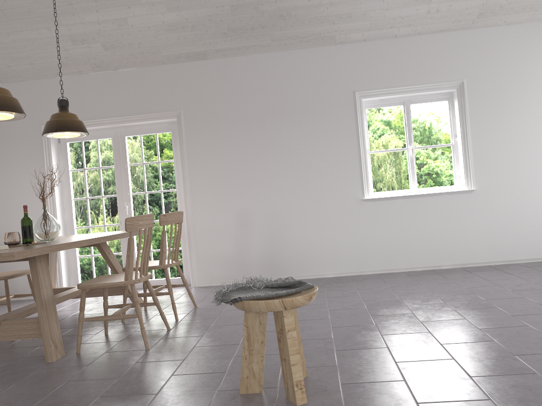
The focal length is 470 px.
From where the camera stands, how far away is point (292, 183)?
213 inches

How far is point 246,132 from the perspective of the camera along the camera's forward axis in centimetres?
545

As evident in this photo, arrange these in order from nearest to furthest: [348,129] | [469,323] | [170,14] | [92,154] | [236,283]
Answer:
[236,283] → [469,323] → [170,14] → [348,129] → [92,154]

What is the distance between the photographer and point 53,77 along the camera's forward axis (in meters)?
5.64

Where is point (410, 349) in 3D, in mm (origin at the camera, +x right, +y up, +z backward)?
(793, -836, -2670)

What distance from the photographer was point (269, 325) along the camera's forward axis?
3.46 meters

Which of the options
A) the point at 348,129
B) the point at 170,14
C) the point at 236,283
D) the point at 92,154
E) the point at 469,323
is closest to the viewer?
the point at 236,283

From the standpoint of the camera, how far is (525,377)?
2157 millimetres

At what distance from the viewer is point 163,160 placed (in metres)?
5.74

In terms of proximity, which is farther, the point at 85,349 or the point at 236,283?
the point at 85,349

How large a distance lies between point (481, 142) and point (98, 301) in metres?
4.58

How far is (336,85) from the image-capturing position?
211 inches

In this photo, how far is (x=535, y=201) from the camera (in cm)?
518

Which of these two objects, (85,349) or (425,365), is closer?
(425,365)

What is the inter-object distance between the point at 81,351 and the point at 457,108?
4509 millimetres

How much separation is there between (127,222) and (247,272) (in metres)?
2.50

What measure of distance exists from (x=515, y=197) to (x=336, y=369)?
147 inches

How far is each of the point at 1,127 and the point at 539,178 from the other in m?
6.29

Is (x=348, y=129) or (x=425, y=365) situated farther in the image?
(x=348, y=129)

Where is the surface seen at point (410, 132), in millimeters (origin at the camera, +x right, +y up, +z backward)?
(1629, 822, -5461)

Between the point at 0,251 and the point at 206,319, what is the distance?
1.61m

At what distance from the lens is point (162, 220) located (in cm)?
394

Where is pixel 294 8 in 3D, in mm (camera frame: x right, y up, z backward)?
(249, 2062, -4962)
